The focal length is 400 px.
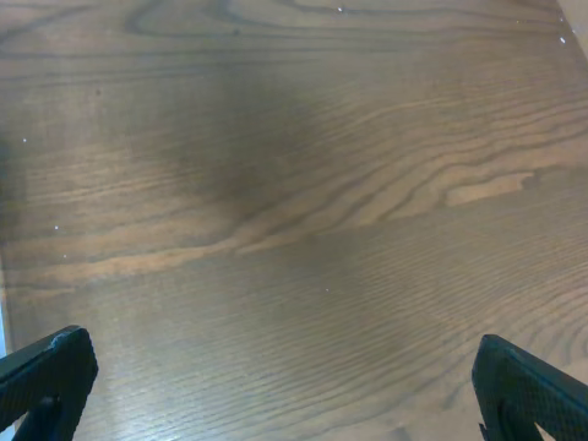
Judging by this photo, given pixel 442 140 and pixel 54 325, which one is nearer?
pixel 54 325

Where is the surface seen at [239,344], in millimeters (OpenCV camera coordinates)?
(-47, 106, 337)

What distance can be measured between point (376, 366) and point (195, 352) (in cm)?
15.9

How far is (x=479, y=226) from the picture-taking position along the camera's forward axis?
419mm

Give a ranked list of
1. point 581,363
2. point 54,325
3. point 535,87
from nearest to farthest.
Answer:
point 54,325 < point 581,363 < point 535,87

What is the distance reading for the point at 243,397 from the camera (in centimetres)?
32.6

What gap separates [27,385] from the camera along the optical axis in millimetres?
72

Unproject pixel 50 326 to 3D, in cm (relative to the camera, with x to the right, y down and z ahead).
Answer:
(-19.6, 8.5, 31.0)

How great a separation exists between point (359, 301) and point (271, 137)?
18.1cm

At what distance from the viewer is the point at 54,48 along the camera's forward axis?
0.376m

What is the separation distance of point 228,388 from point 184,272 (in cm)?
10.4

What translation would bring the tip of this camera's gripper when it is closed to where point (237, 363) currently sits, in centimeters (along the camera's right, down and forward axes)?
(-4.4, 8.6, 23.8)

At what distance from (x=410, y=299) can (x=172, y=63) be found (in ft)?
1.091

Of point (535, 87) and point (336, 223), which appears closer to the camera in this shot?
point (336, 223)

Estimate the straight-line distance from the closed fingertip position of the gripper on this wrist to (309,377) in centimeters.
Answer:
26.7

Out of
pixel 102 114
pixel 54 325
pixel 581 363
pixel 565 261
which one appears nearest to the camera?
pixel 54 325

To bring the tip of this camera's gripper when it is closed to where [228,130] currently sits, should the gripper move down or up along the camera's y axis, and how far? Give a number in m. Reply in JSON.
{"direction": "up", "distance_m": 0.123}

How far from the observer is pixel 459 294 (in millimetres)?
393

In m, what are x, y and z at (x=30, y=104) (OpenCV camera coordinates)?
(-0.245, -0.107, 0.356)

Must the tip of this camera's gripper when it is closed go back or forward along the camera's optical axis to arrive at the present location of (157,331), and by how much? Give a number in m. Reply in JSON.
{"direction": "forward", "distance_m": 0.231}

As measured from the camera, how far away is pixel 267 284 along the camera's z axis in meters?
0.356

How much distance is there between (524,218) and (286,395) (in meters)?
0.311

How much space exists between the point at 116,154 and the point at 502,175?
0.402 m

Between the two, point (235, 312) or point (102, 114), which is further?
point (102, 114)

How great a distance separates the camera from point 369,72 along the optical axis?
1.461ft

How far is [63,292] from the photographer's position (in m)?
0.319

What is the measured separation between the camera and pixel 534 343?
0.395 metres
